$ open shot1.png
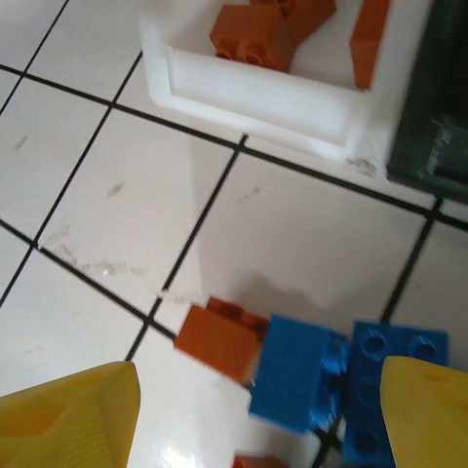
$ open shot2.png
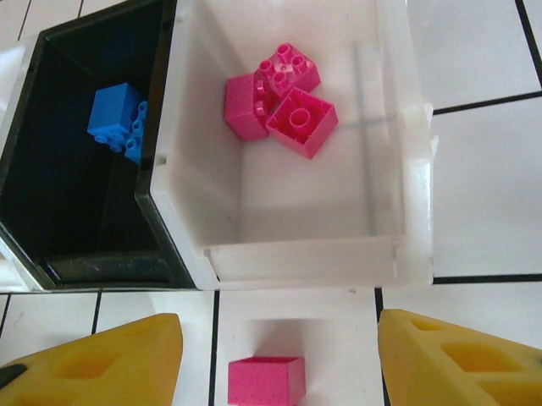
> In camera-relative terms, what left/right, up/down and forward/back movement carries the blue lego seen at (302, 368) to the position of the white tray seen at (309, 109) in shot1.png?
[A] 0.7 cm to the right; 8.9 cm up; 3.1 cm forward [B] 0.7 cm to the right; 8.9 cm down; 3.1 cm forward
A
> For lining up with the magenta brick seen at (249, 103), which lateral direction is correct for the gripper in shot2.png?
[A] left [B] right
A
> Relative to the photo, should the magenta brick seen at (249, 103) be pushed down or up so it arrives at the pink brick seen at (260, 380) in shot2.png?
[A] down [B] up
A
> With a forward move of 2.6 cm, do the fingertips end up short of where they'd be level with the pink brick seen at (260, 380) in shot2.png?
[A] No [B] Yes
B
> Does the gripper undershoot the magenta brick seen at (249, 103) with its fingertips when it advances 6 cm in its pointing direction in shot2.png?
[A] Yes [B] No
A
